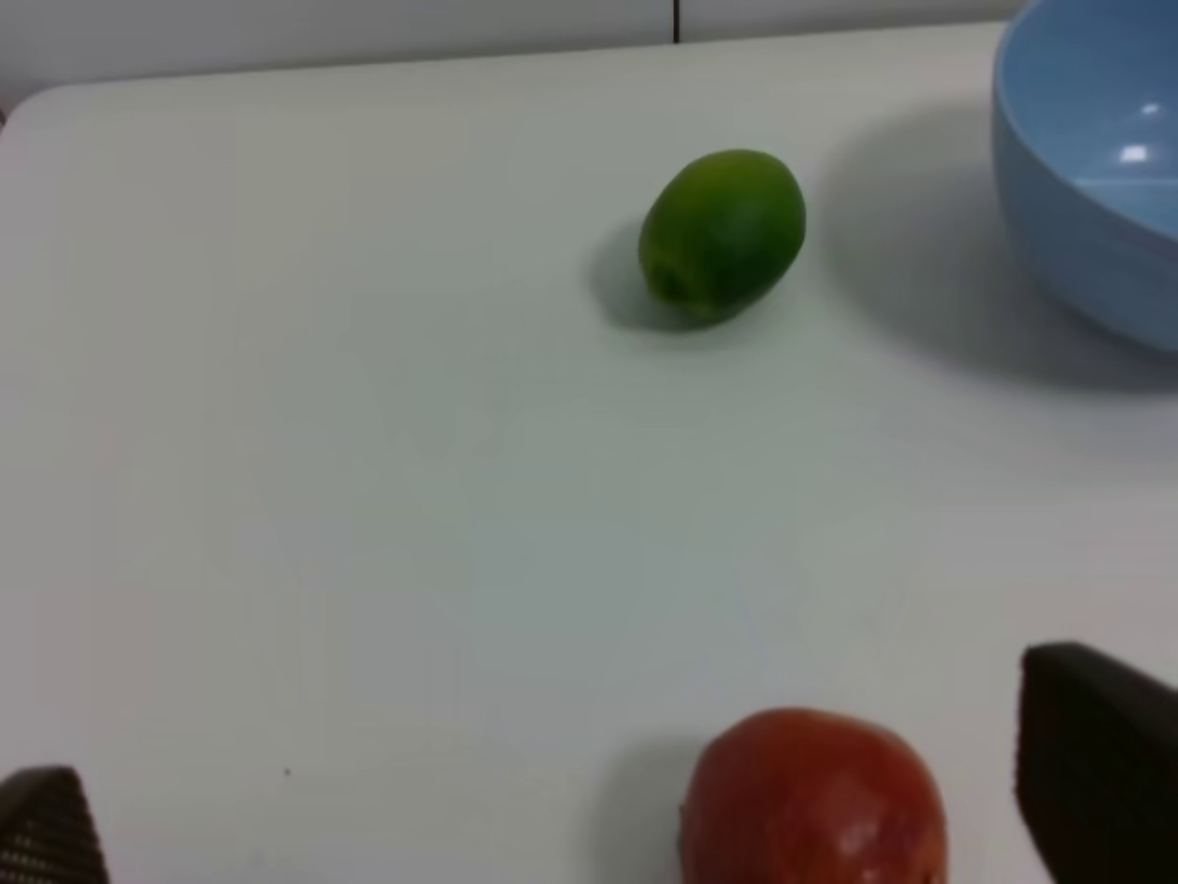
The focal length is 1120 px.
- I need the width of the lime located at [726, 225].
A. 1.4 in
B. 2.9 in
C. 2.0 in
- B
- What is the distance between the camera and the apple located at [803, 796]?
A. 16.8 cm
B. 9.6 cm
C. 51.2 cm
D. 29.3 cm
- D
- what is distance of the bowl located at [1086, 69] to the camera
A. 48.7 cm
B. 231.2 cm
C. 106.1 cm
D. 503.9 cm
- A
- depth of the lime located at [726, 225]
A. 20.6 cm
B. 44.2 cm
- B
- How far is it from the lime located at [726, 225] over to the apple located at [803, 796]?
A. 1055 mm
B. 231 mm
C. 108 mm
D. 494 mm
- B
